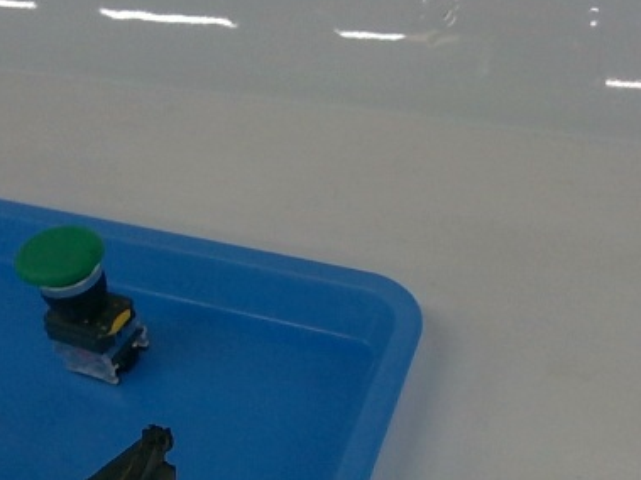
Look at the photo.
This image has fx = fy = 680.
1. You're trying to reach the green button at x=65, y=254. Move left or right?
Confirmed: left.
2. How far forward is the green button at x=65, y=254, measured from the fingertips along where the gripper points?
About 7.6 inches along the axis.
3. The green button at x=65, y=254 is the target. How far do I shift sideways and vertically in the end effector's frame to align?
Move 6.0 inches to the left and 2.4 inches down.
